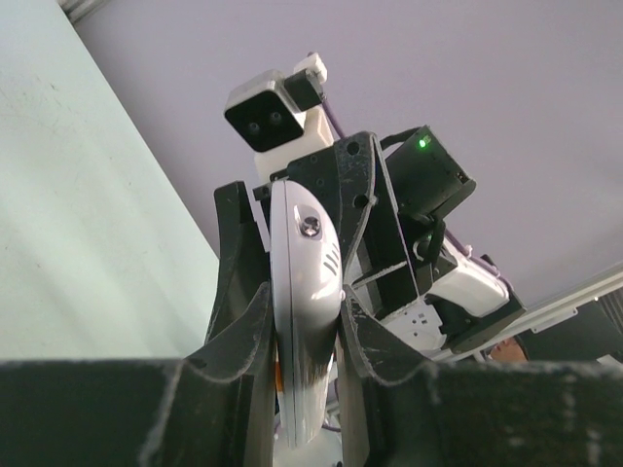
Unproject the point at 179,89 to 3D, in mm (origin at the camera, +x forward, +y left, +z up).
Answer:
(800, 286, 313)

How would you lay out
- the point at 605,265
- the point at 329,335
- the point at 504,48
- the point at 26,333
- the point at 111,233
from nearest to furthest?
the point at 329,335, the point at 26,333, the point at 111,233, the point at 504,48, the point at 605,265

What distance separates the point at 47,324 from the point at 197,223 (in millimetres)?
489

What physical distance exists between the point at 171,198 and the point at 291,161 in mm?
565

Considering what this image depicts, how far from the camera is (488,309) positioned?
1.652 ft

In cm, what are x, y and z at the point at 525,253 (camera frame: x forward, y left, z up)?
(78.4, -43.7, -3.5)

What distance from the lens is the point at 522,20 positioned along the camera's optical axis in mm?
700

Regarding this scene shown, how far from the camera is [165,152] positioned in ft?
2.72

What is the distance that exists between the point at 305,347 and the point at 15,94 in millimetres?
597

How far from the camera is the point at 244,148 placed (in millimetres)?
809

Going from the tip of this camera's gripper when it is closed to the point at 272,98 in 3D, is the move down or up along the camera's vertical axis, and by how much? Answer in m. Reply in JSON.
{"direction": "up", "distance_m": 0.104}

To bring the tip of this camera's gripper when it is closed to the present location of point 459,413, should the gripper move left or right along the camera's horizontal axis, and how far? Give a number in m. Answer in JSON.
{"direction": "right", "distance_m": 0.016}

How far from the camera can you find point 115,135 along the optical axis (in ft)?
2.20

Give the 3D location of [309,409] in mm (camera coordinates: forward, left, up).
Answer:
(121, 2, -55)

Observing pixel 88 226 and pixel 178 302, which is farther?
pixel 178 302

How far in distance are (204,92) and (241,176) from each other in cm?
18.9

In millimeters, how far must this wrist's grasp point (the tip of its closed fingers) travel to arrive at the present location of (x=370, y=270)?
70

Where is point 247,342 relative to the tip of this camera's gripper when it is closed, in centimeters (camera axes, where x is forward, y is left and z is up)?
(-6.0, 1.4, -0.7)

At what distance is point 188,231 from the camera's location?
744mm

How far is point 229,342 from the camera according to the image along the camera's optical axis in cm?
8.9

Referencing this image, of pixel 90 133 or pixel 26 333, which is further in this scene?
pixel 90 133

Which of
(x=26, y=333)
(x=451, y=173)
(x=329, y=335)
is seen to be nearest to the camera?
(x=329, y=335)

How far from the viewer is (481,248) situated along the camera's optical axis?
79.2 centimetres

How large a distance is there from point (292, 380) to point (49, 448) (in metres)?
0.09

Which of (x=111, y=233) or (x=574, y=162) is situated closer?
(x=111, y=233)

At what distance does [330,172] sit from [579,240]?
0.76 metres

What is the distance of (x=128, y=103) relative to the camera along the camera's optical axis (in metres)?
0.82
